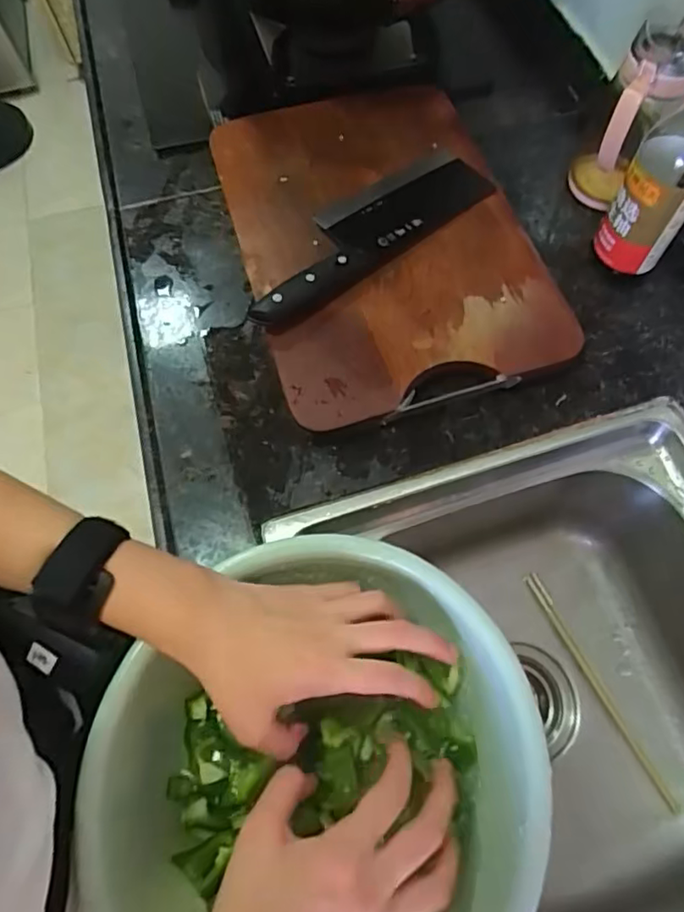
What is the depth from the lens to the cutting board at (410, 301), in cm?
58.0
